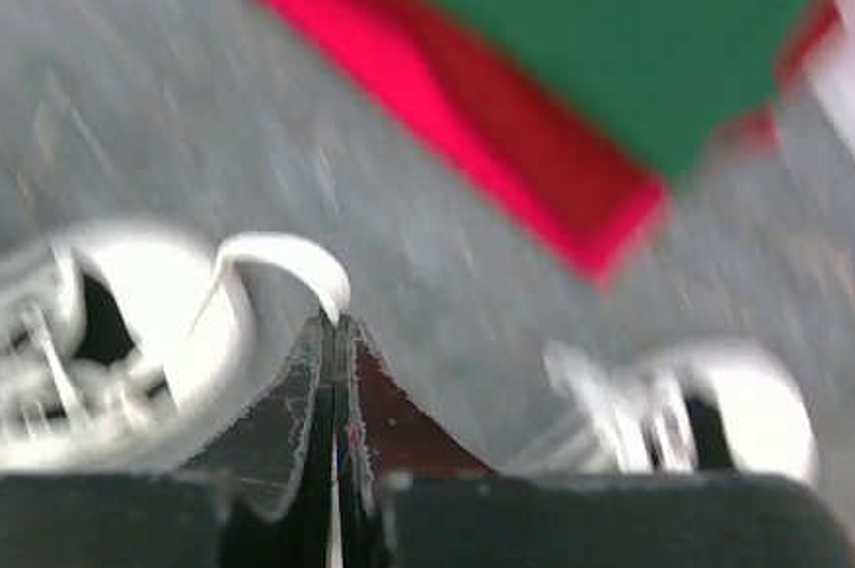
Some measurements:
Please report the left/right offset of the shoe seen at (x=704, y=405) from the gripper.
Answer: right by 6.3 inches
fingertips to the shoe seen at (x=704, y=405), forward component along the gripper's pointing direction only?
Answer: 3.0 inches
